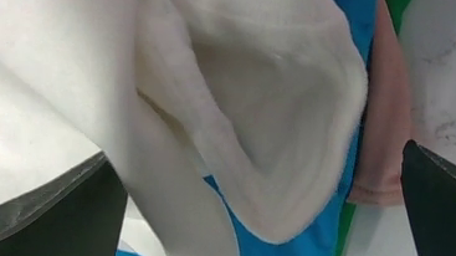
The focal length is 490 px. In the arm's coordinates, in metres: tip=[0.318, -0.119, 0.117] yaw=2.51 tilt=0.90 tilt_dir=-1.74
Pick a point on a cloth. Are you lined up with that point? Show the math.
Cloth: pixel (388, 114)
Going straight down, the gripper lands at: (264, 162)
Gap right in the picture ≈ 0.016 m
Gap up in the picture ≈ 0.007 m
Picture right, in the arm's axes = (cos(yaw), sin(yaw)) = (cos(2.51), sin(2.51)) = (-0.807, 0.590)
Picture up, in the arm's axes = (-sin(yaw), cos(yaw)) = (-0.590, -0.807)
Move = gap right · picture right + gap up · picture up = 0.016 · (-0.807, 0.590) + 0.007 · (-0.590, -0.807) = (-0.017, 0.004) m
Goal = tip + move = (0.318, -0.119) + (-0.017, 0.004) = (0.301, -0.115) m
Distance to move = √((-0.017)² + 0.004²) = 0.017 m
Lined up (within 0.02 m)? 0.017 < 0.02, so yes
